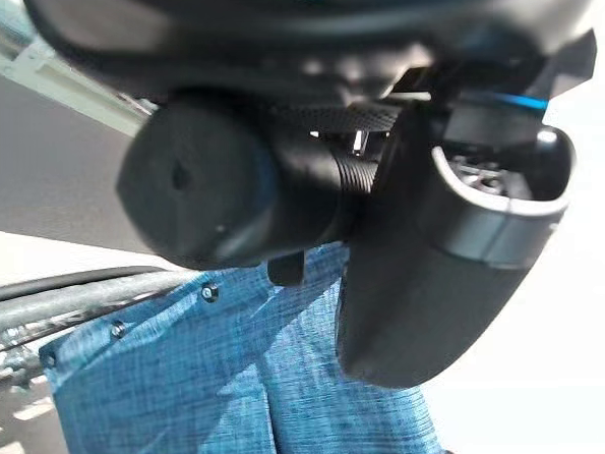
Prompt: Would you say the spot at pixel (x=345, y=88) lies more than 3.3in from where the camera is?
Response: no

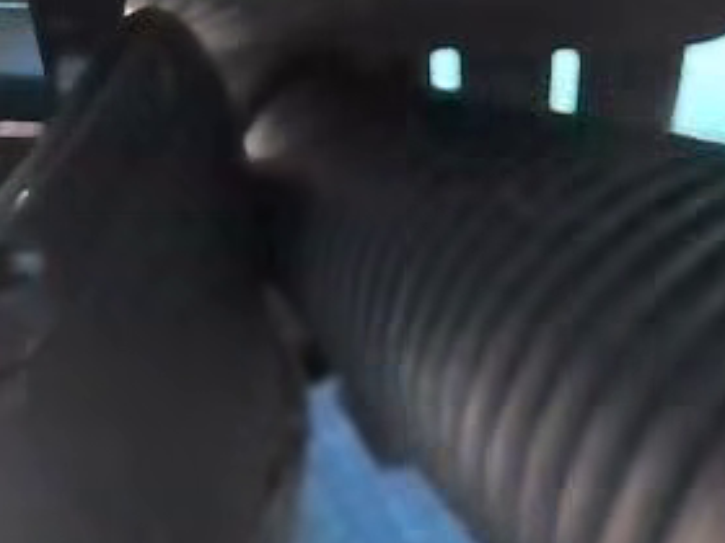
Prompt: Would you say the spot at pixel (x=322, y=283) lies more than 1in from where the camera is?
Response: yes

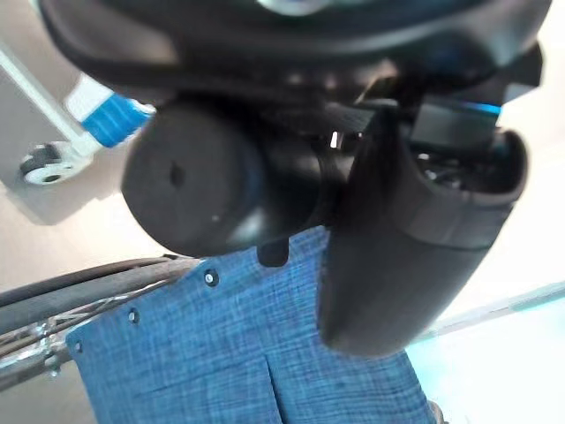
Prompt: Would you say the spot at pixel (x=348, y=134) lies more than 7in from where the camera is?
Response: no

